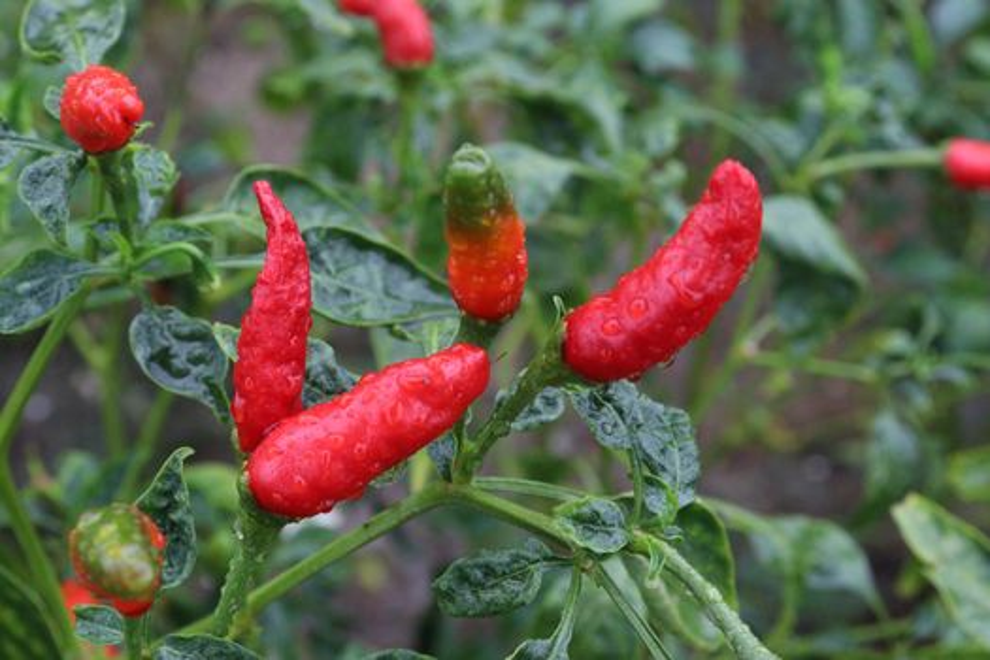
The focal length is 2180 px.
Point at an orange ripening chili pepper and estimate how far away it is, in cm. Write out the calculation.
Position in the image: (483, 238)
Edge pixels: (470, 146), (495, 321)
Size in the image = √((495 − 470)² + (321 − 146)²) = 177 px
Actual size ≈ 2.6 cm
Distance = focal length × actual size ÷ size in the image = 2180 × 2.6 ÷ 177 = 32.0 cm
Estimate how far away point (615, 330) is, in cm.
31.3
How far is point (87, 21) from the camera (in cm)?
38.5
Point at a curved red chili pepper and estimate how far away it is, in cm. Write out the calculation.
Position in the image: (272, 329)
Edge pixels: (249, 451), (270, 185)
Size in the image = √((270 − 249)² + (451 − 185)²) = 267 px
Actual size ≈ 3.9 cm
Distance = focal length × actual size ÷ size in the image = 2180 × 3.9 ÷ 267 = 31.8 cm
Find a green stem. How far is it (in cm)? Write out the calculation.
Position in the image: (336, 551)
Edge pixels: (181, 632), (444, 489)
Size in the image = √((444 − 181)² + (632 − 489)²) = 299 px
Actual size ≈ 4.6 cm
Distance = focal length × actual size ÷ size in the image = 2180 × 4.6 ÷ 299 = 33.5 cm
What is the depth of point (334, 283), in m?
0.367
